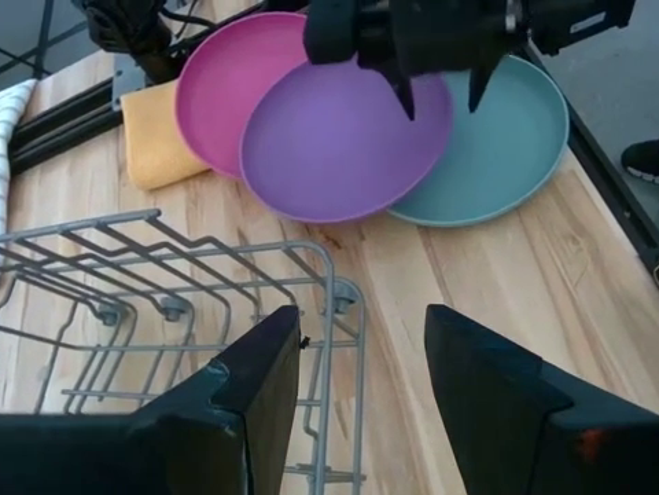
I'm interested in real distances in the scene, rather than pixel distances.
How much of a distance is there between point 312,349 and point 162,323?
0.160m

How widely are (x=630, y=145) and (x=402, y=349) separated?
100.1 centimetres

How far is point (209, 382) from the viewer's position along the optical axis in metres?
0.068

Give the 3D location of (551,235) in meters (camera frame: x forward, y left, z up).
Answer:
(0.343, -0.171, 0.009)

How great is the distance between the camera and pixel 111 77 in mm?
626

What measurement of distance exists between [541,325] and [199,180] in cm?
37.4

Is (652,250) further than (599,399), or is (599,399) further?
(652,250)

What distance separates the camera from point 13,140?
64.1 centimetres

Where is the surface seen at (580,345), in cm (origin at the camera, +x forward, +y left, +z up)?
(30.3, -17.2, -6.7)

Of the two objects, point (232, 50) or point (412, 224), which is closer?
point (412, 224)

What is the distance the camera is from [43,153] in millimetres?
617

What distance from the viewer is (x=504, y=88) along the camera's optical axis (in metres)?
0.413

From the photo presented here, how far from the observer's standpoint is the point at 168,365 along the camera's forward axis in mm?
404

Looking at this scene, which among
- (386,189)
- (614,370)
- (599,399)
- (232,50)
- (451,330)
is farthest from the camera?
(232,50)

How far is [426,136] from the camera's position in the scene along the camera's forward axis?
37.4 centimetres

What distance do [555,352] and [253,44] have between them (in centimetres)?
43.8

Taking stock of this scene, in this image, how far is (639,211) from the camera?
32.9 cm

